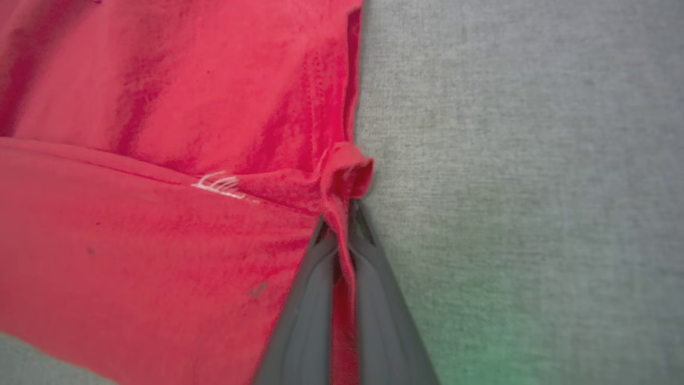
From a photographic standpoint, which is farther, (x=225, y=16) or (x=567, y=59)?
(x=225, y=16)

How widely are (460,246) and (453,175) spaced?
0.084 ft

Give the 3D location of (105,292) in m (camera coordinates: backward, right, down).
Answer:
(-0.104, -0.097, 0.042)

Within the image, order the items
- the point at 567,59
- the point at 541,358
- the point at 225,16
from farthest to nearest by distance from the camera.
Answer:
the point at 225,16 > the point at 567,59 > the point at 541,358

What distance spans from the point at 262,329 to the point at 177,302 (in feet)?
0.119

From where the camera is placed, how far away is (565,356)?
0.077m

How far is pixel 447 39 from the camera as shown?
11.1cm

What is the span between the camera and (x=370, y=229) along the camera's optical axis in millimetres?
85

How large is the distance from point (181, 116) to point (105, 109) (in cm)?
4.4

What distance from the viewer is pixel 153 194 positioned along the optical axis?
111 millimetres

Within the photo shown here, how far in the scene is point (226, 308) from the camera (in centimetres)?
9.5

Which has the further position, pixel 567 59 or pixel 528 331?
pixel 567 59

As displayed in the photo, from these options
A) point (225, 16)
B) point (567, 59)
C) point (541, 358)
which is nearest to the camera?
point (541, 358)

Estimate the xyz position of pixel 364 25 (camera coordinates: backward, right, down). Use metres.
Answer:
(-0.121, 0.011, -0.076)

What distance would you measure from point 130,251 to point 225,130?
6.4 cm

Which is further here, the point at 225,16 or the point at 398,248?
the point at 225,16

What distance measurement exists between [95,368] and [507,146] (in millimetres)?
182

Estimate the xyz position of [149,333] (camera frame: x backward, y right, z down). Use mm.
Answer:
(-97, -73, 55)

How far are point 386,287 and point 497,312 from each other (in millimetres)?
45

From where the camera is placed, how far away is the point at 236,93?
0.119m

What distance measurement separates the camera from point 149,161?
117 millimetres

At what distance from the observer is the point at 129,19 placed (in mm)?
136

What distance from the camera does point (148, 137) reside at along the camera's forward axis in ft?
0.396
